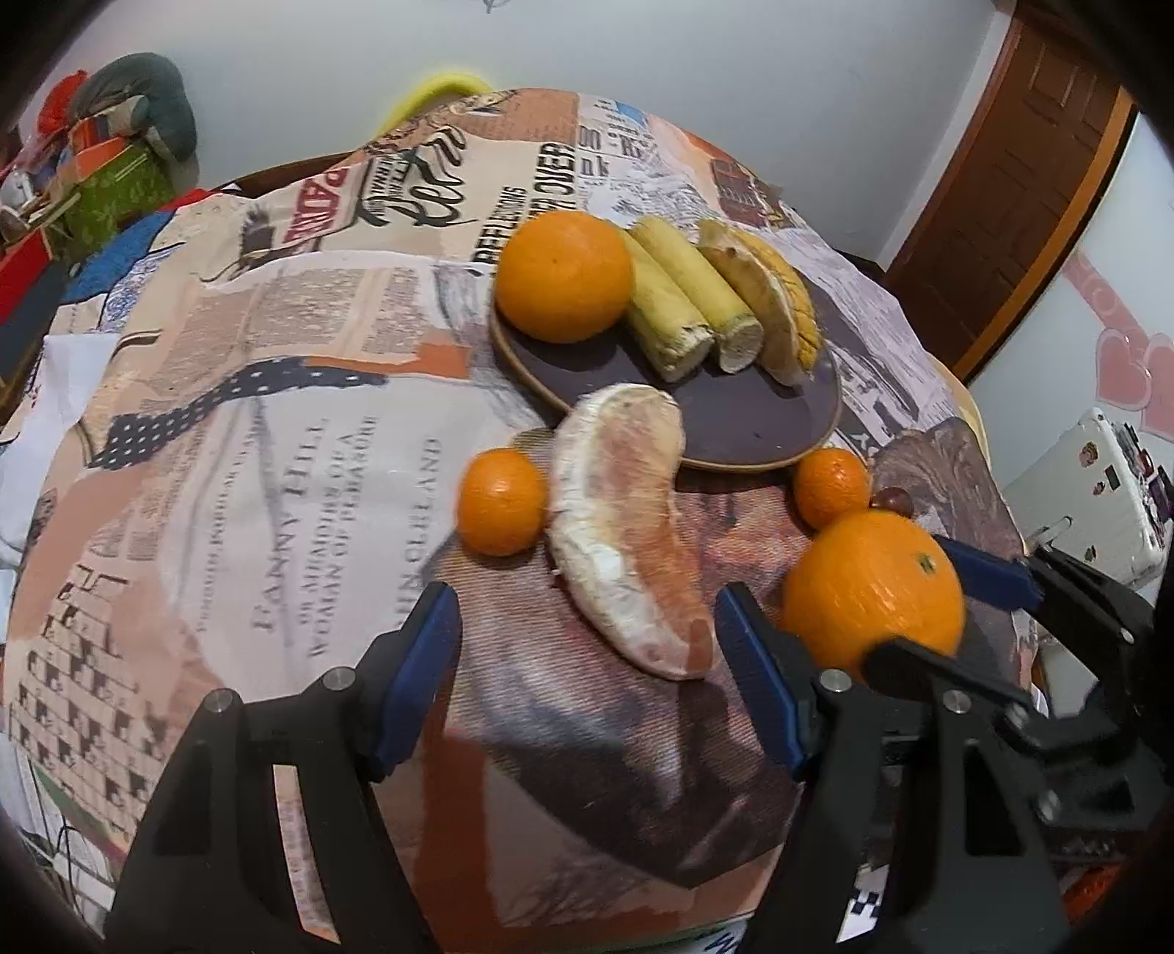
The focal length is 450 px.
**Question:** in this photo, which way does the dark round plate located at (743, 422) have to slide to end up at the newspaper-print cloth located at (250, 494): right or left? Answer in JSON.
**Answer:** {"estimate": "left"}

**Question:** When the dark round plate located at (743, 422) is the comparison point, does the newspaper-print cloth located at (250, 494) sit farther from the camera or closer to it? Answer in JSON.
**Answer:** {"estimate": "closer"}

**Question:** If the dark round plate located at (743, 422) stays put, does the peeled pomelo segment located at (621, 551) need a nudge closer to the camera or farther from the camera to meet it? Answer in JSON.
**Answer:** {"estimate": "farther"}

**Question:** Which direction, right or left, gets the dark round plate located at (743, 422) over to the orange located at (564, 269)? Answer in JSON.
**Answer:** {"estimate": "left"}

**Question:** Consider the peeled pomelo segment located at (621, 551). Is the newspaper-print cloth located at (250, 494) to its right or its left in the image? Answer in JSON.
**Answer:** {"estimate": "left"}

**Question:** Looking at the frame, which way is the orange located at (564, 269) from the newspaper-print cloth located at (250, 494), up or down? Answer in JSON.
**Answer:** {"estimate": "up"}

**Question:** Looking at the picture, is the orange located at (564, 269) down or up from the dark round plate located at (743, 422)? Just say which. Answer in JSON.
**Answer:** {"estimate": "up"}

